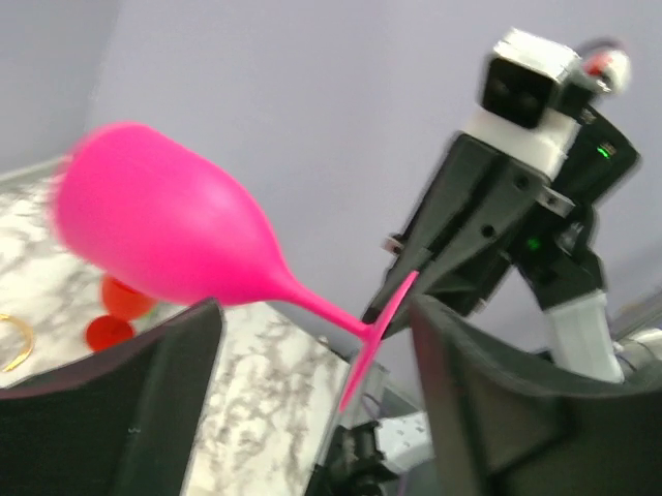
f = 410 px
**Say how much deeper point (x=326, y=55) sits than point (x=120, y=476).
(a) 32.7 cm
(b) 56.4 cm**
b

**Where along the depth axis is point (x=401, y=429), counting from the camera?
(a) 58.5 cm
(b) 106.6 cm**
a

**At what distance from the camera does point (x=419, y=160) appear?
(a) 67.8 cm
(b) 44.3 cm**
a

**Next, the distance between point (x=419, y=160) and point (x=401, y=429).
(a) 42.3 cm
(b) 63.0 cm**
a

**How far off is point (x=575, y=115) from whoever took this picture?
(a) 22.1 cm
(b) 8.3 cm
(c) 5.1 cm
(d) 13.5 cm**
a

